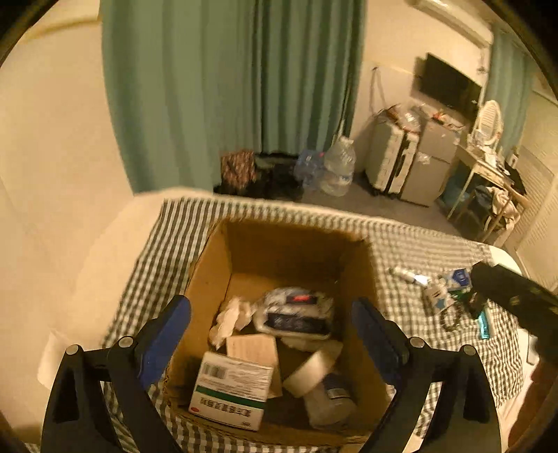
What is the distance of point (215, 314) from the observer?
1.030 feet

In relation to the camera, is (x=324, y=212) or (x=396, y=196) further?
(x=396, y=196)

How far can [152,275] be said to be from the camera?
1.246 feet

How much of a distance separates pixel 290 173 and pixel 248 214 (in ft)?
4.19

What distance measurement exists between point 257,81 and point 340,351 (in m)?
1.96

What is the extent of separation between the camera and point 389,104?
1397 millimetres

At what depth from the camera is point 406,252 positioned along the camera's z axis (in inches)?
17.62

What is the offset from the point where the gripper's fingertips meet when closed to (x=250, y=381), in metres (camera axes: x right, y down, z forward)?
(-0.020, 0.109, 0.050)

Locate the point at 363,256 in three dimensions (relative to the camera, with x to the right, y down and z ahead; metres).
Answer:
(0.131, 0.026, 0.281)

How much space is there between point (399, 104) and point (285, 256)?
1894 mm

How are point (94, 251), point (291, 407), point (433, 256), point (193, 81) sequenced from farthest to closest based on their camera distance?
point (193, 81)
point (433, 256)
point (94, 251)
point (291, 407)

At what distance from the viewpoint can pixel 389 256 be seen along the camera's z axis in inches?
17.36

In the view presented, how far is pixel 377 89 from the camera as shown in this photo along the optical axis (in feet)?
4.39

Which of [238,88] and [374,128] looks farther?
[374,128]

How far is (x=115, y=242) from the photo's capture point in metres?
0.41

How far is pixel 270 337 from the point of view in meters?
0.30

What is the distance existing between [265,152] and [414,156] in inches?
55.06

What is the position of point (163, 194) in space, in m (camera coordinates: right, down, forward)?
(-0.291, -0.118, 0.524)

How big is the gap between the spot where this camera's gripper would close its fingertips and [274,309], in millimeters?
189

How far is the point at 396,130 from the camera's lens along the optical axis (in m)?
1.24

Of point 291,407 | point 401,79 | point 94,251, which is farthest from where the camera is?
point 401,79

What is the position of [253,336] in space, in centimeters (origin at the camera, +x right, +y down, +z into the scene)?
(-2.5, 14.6, 29.5)

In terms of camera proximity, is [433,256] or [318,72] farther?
[318,72]

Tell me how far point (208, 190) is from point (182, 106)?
0.52 meters

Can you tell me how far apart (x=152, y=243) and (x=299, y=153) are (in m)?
1.87

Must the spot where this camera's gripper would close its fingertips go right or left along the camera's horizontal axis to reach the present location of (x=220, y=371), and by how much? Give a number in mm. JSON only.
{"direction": "left", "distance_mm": 50}

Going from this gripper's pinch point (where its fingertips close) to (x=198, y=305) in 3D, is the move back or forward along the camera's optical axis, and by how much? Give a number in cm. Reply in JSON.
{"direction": "forward", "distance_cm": 11.9}
